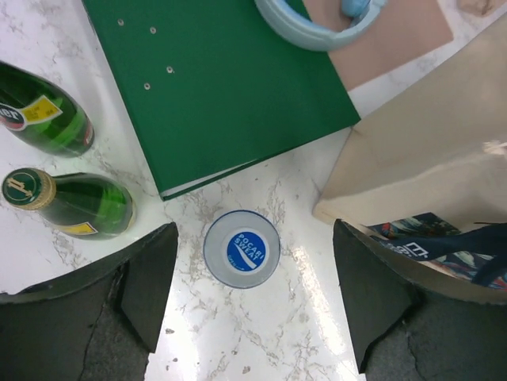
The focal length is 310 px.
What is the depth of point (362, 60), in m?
0.462
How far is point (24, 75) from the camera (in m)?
0.269
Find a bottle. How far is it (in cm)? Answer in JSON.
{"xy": [40, 113], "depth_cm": 28.5}
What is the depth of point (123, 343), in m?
0.089
